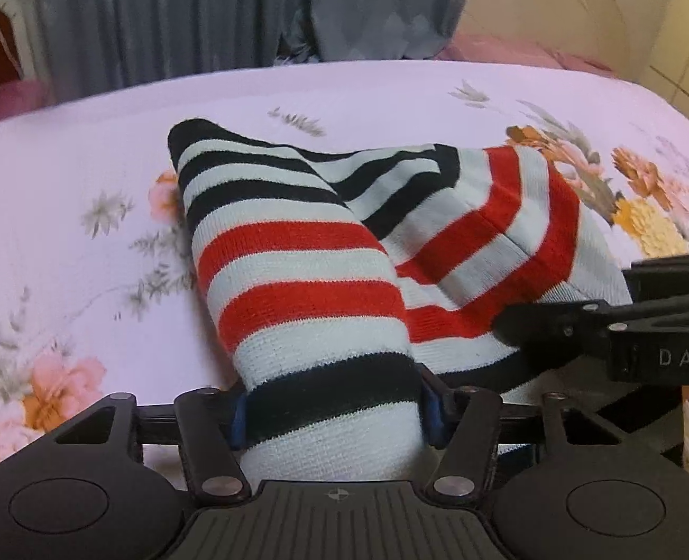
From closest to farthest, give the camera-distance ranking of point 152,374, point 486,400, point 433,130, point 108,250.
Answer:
point 486,400
point 152,374
point 108,250
point 433,130

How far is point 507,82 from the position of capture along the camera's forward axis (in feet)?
1.34

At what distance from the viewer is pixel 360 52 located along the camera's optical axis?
1.25m

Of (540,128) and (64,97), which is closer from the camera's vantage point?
(540,128)

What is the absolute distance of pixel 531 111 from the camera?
0.37m

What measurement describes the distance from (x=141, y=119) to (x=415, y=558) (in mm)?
350

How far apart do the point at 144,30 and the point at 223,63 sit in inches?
12.60

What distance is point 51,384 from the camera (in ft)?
0.57

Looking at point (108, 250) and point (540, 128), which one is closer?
point (108, 250)

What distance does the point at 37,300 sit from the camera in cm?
20.0

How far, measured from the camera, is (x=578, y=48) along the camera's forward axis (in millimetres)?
1468

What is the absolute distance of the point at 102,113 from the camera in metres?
0.29

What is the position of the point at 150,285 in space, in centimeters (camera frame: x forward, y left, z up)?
(21.8, 11.7, -0.4)

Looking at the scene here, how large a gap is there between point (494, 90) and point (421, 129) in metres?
0.16

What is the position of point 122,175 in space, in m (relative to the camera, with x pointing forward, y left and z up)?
(0.256, 0.167, 0.078)

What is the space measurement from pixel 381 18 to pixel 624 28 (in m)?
1.48

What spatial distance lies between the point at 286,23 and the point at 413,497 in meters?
1.44

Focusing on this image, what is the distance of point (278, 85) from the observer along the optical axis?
0.34 metres

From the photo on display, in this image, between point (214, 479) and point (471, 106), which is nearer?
point (214, 479)

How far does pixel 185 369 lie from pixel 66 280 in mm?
111

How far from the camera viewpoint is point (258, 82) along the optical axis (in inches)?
13.42

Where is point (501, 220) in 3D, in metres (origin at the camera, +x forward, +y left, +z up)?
(0.185, -0.078, 0.029)

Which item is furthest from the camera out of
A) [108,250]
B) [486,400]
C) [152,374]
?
[108,250]
